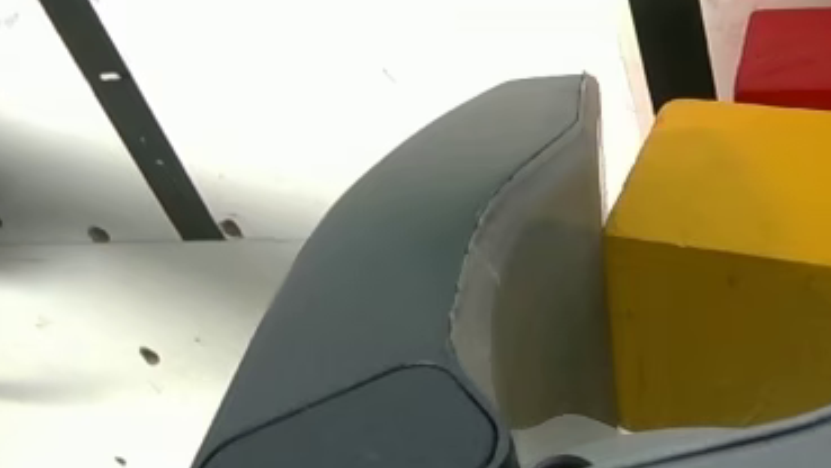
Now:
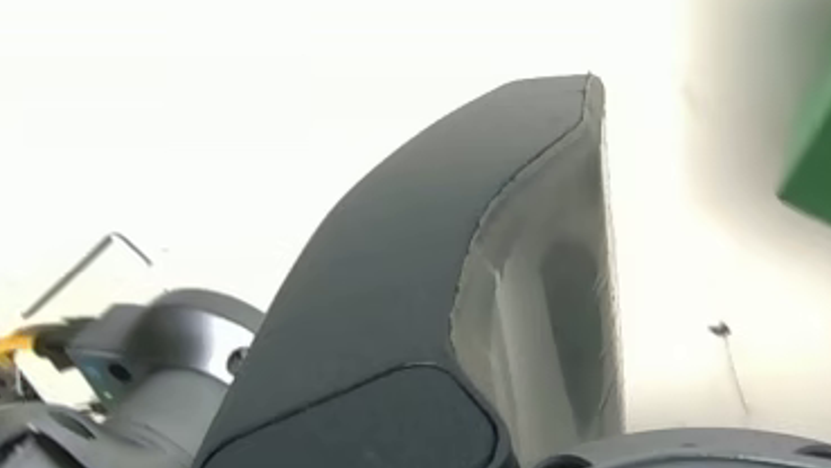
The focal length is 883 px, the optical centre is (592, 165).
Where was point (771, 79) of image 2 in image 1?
out of view
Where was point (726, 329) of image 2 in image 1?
out of view
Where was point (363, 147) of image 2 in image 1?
out of view
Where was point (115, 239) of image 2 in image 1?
out of view
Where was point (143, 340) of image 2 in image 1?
out of view
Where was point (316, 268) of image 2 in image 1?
on the gripper
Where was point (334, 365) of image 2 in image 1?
on the gripper
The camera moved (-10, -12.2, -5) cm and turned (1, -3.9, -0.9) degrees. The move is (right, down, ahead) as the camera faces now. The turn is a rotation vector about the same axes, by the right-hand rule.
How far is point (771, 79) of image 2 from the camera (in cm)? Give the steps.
Same point in image 1: out of view, so can't triangulate
Estimated depth ~ 23.2 cm
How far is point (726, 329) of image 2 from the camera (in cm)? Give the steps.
Same point in image 1: out of view, so can't triangulate
Estimated depth ~ 28.6 cm
